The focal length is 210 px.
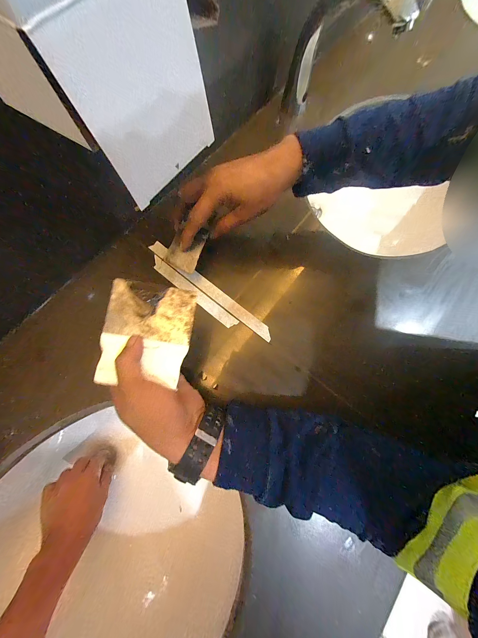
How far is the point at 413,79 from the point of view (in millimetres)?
852

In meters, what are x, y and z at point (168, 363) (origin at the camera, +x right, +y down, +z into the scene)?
(-0.072, 0.046, 0.218)

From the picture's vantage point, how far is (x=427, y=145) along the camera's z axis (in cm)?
23.3

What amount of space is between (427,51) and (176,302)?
4.388 feet

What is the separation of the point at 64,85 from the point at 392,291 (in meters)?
0.430

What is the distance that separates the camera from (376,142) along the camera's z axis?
238mm

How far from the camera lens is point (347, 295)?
1.169ft

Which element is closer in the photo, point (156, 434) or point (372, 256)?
point (156, 434)

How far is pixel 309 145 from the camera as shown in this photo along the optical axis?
24.6 centimetres

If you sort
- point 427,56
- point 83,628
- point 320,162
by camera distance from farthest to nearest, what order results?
point 427,56, point 83,628, point 320,162

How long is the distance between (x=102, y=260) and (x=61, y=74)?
25.6cm

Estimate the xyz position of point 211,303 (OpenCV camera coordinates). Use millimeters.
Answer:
(-42, -24, 325)

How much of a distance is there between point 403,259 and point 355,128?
221 mm

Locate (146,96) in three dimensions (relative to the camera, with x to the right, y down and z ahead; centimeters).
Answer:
(-7.3, -17.6, 16.7)

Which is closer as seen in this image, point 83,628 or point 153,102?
point 153,102

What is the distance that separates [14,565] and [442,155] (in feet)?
2.998

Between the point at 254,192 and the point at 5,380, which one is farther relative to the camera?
the point at 5,380

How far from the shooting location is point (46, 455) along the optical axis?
38.3cm

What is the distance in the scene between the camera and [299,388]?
0.965 feet

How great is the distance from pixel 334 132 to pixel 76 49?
24.0cm

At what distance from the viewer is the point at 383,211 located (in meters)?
0.545

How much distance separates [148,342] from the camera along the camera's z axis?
0.220 meters

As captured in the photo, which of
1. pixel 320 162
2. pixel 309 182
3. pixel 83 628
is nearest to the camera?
pixel 320 162
